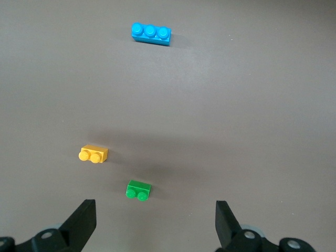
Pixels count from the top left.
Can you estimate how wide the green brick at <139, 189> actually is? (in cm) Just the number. 6.4
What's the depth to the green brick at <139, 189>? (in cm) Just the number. 55.9
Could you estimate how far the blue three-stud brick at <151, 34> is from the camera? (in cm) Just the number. 49.0
